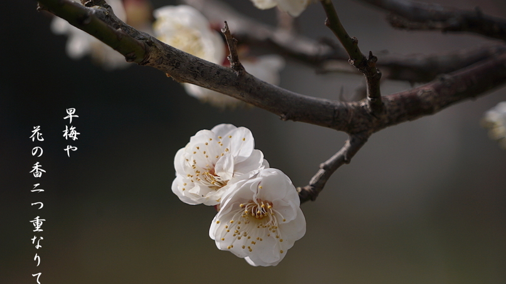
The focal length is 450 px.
What's the overall length of the pair of white blossoms at <239, 195>? [inches] Just the number.
=> 1.5
the depth at the pair of white blossoms at <239, 195>? [inches] Just the number.
=> 4.5
